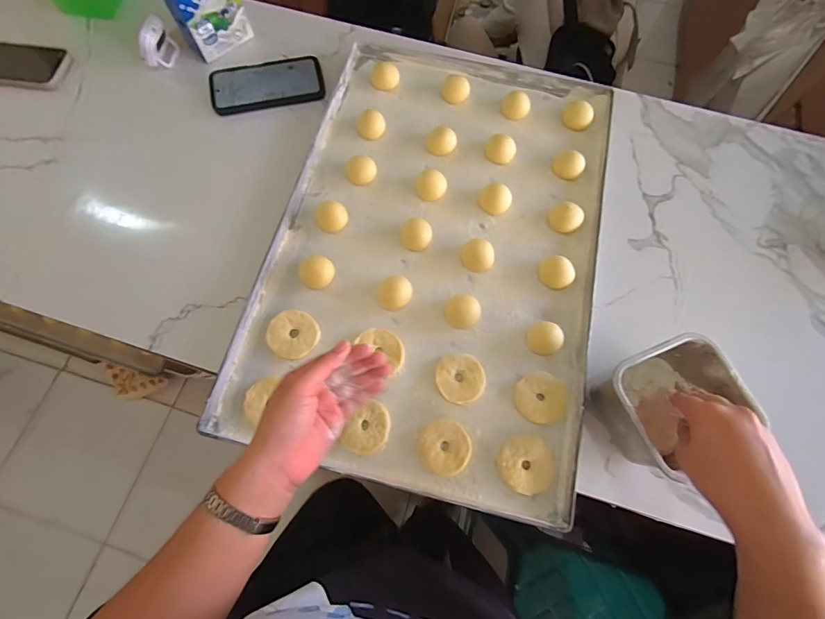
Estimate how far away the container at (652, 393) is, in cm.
40.6
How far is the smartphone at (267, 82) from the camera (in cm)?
59.4
